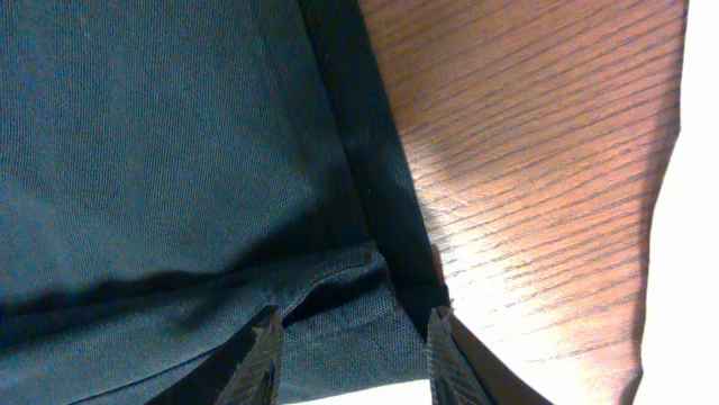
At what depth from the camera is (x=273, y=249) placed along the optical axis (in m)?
0.144

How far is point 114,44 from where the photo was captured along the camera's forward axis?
4.81 inches

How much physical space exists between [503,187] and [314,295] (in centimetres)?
8.2

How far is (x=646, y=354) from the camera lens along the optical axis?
0.139 meters

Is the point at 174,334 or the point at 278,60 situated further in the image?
the point at 174,334

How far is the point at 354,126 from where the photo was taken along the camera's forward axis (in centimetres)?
12.6

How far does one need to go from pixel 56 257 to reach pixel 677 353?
0.249 meters

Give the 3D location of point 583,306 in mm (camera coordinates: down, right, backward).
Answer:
(42, 90, -143)

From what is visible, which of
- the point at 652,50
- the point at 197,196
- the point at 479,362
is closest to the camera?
the point at 479,362

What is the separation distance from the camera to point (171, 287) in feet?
0.503

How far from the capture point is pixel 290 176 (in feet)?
0.439

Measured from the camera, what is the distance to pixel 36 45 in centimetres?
12.4

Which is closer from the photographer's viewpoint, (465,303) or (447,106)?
(447,106)

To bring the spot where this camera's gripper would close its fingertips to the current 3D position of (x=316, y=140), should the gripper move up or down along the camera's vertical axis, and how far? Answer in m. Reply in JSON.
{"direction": "up", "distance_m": 0.056}

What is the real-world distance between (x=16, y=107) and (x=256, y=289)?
11.0cm

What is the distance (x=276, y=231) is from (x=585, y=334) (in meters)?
0.132

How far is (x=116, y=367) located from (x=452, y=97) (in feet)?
0.590

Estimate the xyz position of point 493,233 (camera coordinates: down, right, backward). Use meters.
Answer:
(0.012, 0.051, -0.135)

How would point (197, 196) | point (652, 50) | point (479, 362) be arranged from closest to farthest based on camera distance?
point (479, 362)
point (652, 50)
point (197, 196)

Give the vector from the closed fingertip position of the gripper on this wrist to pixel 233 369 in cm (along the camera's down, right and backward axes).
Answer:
(-0.6, -2.1, 3.3)

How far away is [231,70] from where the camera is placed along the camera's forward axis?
123mm

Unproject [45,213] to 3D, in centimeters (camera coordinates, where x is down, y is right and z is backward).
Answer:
(0.5, -12.6, -14.6)

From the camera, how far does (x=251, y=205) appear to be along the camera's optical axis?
0.139 meters

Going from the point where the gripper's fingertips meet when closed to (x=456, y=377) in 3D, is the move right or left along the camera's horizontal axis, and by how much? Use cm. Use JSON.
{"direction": "right", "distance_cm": 2.0}

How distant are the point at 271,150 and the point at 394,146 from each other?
0.044 m

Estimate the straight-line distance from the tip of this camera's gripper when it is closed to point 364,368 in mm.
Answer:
62

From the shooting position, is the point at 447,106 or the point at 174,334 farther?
the point at 174,334
